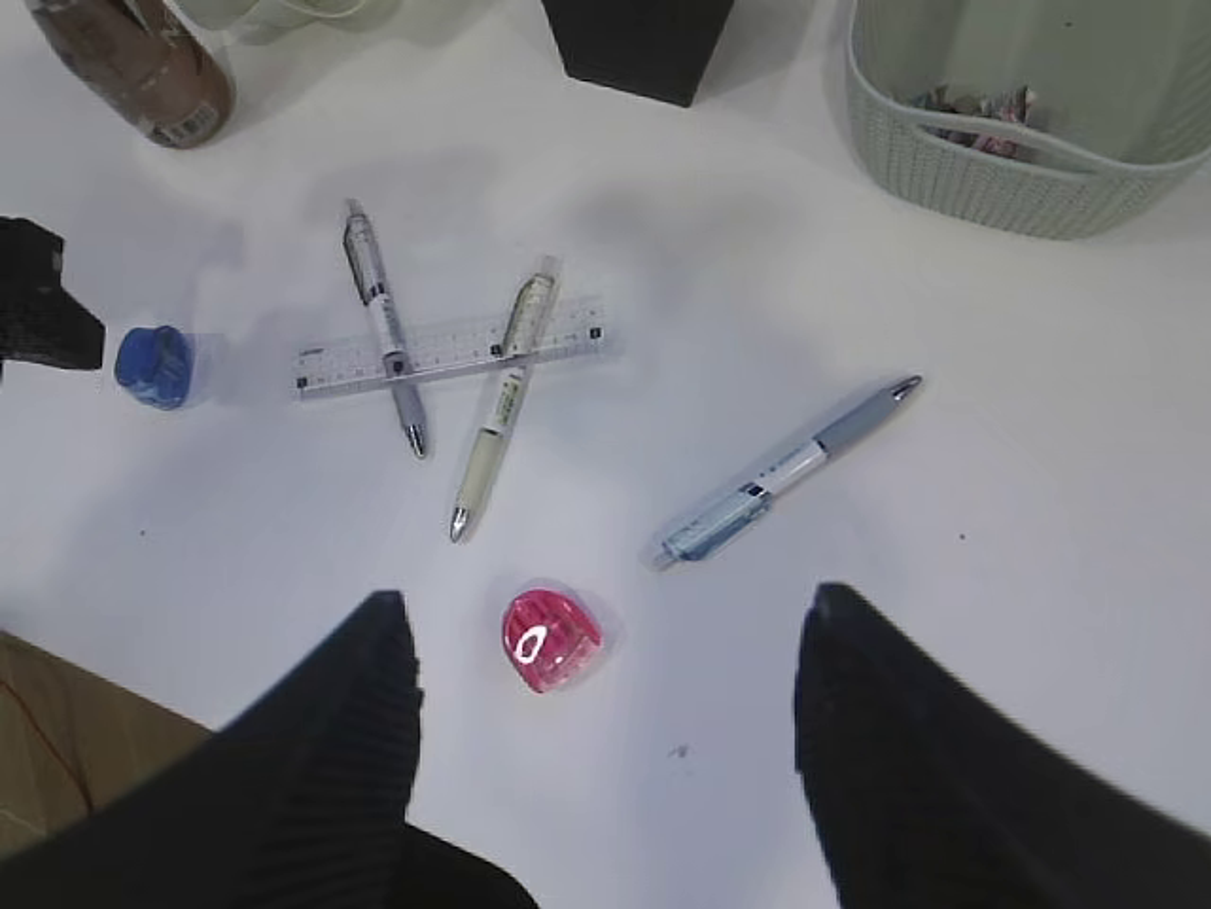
Query: From this view, does the pink pencil sharpener at 553,639 appear wider than 20 mm?
[1] No [2] Yes
Result: 2
Query: which way does the blue-grey pen at 738,506 need to move to get to the pink pencil sharpener at 553,639? left or right?
[1] left [2] right
Result: 1
Query: Is the ruler at 451,349 to the right of the blue-grey pen at 738,506 or to the left of it, in the image?
[1] left [2] right
Result: 1
